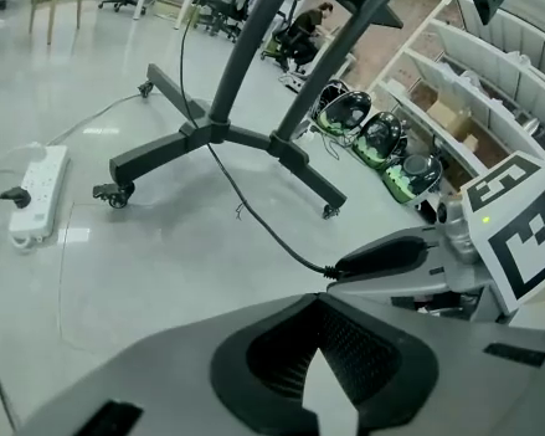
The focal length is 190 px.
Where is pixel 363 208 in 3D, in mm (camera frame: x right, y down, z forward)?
(435, -46, 835)

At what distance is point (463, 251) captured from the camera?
0.266 ft

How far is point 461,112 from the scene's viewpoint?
821 mm

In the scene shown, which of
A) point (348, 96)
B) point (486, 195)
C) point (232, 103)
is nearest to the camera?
point (486, 195)

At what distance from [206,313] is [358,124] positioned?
147.2 centimetres

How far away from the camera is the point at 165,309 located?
30.1 cm

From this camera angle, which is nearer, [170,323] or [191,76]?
[170,323]

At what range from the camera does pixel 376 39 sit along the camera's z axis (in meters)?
1.85

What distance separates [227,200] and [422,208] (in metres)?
1.60

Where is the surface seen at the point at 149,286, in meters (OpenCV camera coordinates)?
(-0.220, 0.120, 0.311)

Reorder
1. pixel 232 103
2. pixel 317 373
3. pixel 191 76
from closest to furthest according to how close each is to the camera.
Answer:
pixel 317 373, pixel 232 103, pixel 191 76

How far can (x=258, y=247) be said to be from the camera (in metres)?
0.46

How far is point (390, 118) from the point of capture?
3.454 ft

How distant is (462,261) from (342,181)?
87.5 cm

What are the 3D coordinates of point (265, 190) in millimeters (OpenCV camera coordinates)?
(-24, -85, 591)

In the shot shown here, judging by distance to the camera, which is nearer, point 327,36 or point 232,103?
point 232,103

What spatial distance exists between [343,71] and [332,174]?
2.67m

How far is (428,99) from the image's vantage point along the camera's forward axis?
1.44 m

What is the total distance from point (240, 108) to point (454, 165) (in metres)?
2.05

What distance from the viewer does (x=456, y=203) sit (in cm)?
10.2

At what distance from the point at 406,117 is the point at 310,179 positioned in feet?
6.93

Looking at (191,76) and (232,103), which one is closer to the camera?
(232,103)

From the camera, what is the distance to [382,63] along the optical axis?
1882 mm
